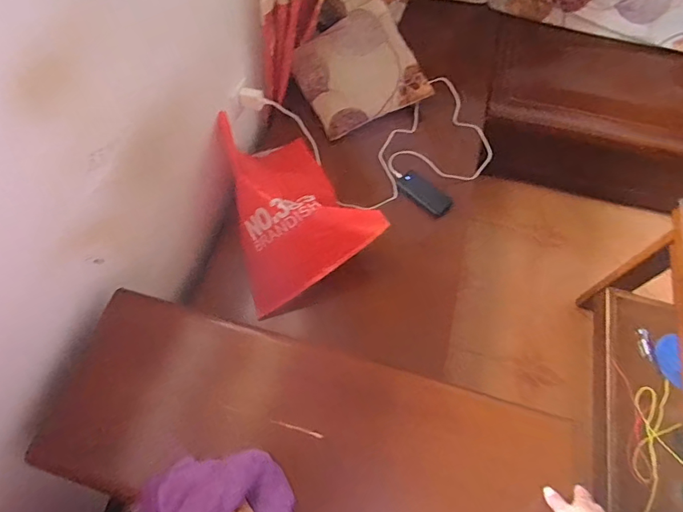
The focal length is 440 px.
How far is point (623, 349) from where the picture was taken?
1221mm

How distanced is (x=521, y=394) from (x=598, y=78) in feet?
3.92

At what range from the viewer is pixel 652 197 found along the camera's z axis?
148.3cm

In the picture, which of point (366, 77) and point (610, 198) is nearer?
point (366, 77)

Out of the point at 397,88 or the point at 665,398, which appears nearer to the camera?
the point at 665,398

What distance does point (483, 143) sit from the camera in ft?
4.32

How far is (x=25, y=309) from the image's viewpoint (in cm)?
67.4

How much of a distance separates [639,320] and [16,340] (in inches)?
55.71

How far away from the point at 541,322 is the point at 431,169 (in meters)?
0.58

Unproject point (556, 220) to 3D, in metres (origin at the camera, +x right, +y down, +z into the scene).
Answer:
(0.700, -0.116, 1.511)

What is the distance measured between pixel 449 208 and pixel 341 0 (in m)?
0.71

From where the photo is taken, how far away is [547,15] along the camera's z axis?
1577 millimetres

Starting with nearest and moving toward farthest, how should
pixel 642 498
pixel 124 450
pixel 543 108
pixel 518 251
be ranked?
pixel 124 450
pixel 642 498
pixel 518 251
pixel 543 108

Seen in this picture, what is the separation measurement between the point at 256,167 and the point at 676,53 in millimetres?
1463

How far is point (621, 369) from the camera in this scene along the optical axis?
1.19m

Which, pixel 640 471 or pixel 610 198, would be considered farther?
pixel 610 198

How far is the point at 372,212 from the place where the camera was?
3.461ft

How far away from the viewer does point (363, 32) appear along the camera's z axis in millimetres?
1311

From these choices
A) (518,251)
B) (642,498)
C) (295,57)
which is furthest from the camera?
(518,251)

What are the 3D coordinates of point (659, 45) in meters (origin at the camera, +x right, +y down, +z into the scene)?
(1.057, -0.705, 1.573)

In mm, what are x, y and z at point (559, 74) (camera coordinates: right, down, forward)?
(809, -679, 1734)

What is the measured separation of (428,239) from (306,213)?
38.3 centimetres

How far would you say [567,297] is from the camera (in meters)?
1.41
